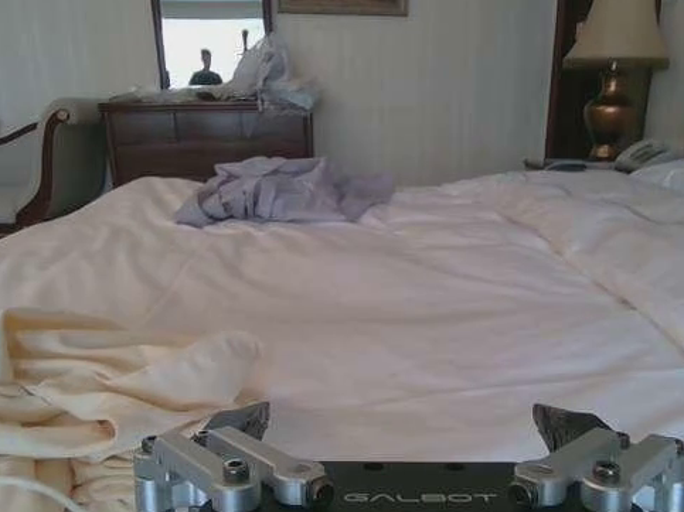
Query: How far does point (244, 44) lie from the point of view of this shot in feet?
Result: Close to 11.5 ft.
Query: Camera distance of the clothes at (57, 396) in feet?
Result: About 1.3 ft from the camera.
Query: closer to camera: point (108, 112) or point (503, 347)?
Result: Point (503, 347) is nearer the lens.
Query: Which is more close to camera, point (612, 81) or point (642, 227)?
Result: It looks like point (642, 227) is nearer.
